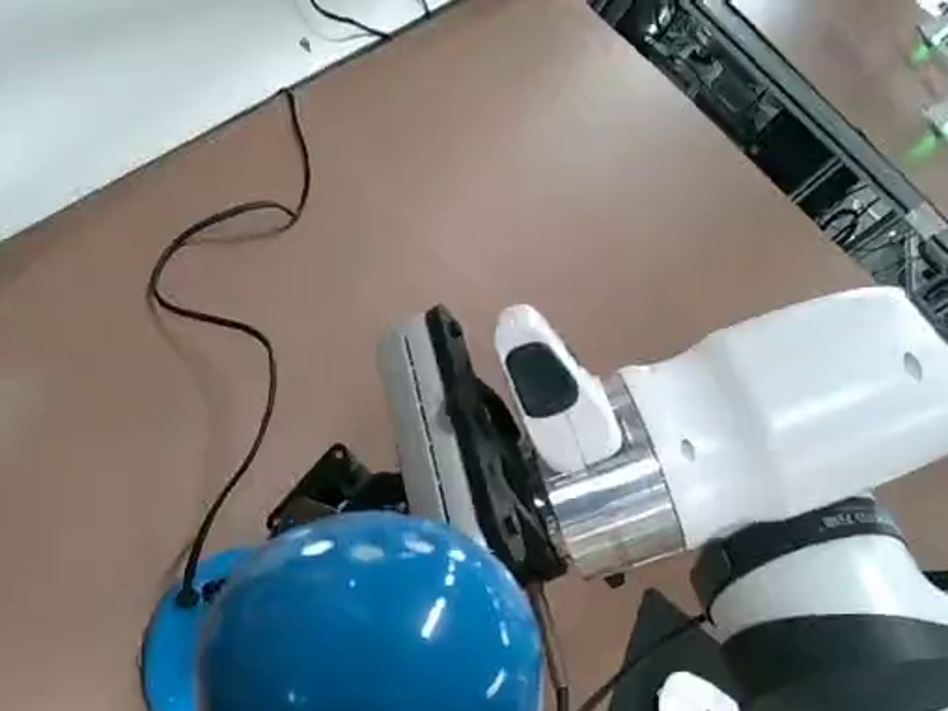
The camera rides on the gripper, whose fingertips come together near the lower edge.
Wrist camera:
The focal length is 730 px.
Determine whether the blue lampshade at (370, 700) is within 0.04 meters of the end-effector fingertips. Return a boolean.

False

